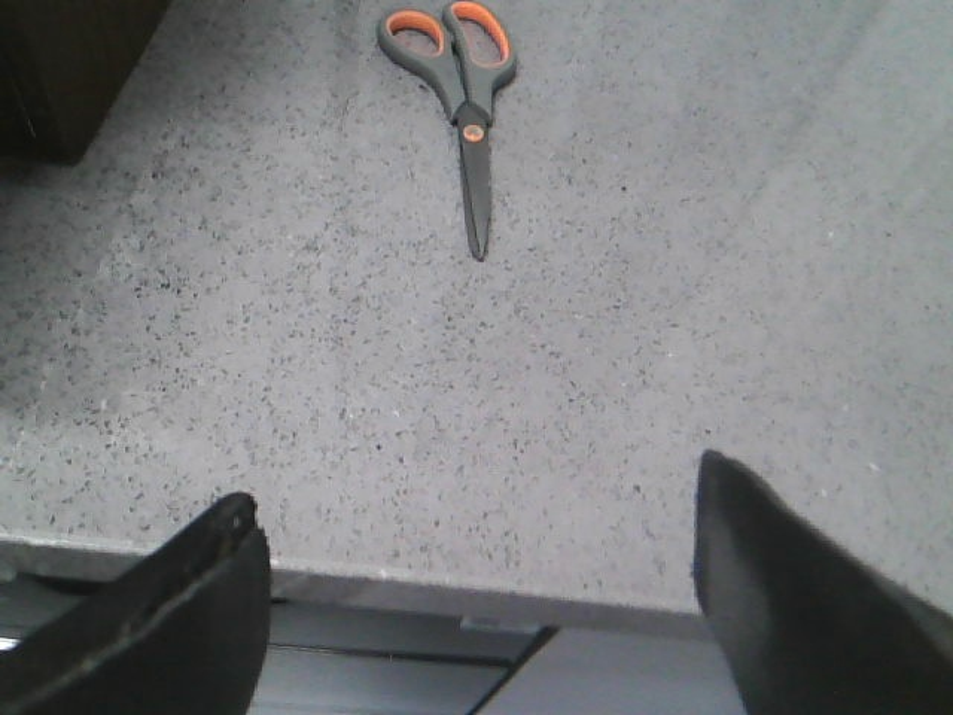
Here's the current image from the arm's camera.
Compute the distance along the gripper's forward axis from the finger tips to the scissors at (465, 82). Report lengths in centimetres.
That'd be 33.6cm.
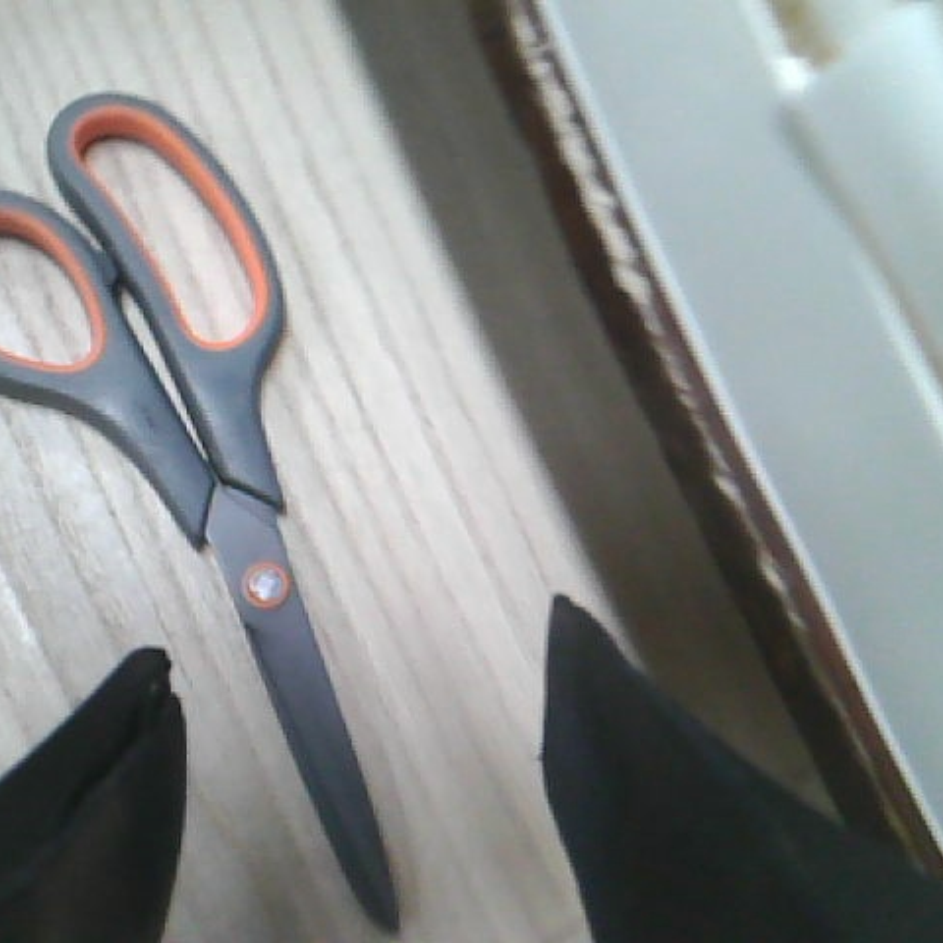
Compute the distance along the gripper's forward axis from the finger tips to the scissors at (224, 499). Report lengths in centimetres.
That'd be 8.2cm.
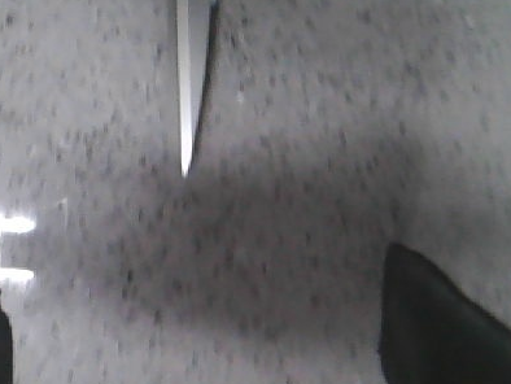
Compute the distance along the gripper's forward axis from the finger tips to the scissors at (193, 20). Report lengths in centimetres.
That'd be 10.2cm.
